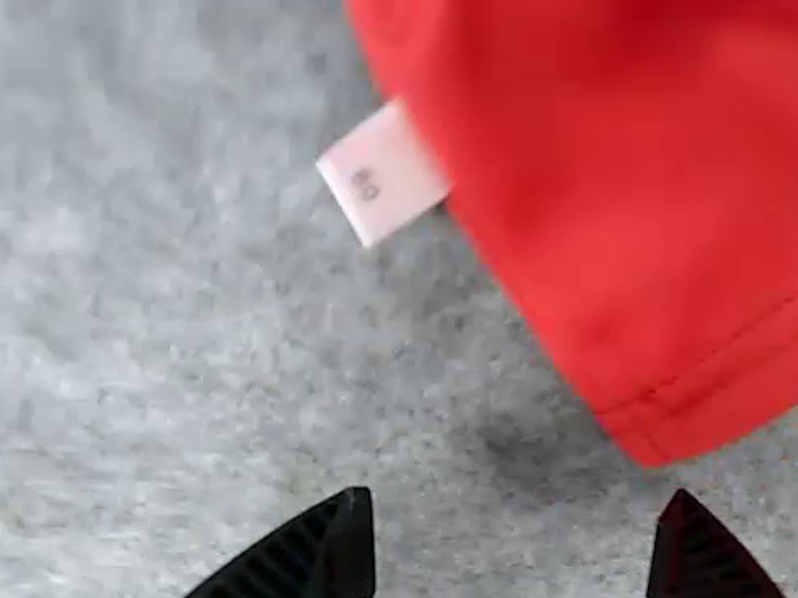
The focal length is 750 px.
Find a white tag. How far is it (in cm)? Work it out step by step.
Pixel: (382, 177)
Edge pixels: (355, 128), (410, 220)
Size in pixels = sqrt((410 - 355)^2 + (220 - 128)^2) = 107 px
Actual size: about 1.7 cm
Distance from the camera = focal length * actual size / size in pixels = 750 * 1.7 / 107 = 11.9 cm
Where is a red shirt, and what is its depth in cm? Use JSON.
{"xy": [703, 185], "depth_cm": 12.5}
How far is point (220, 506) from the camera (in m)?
0.164
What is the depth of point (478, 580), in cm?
17.4
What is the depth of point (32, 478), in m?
0.162
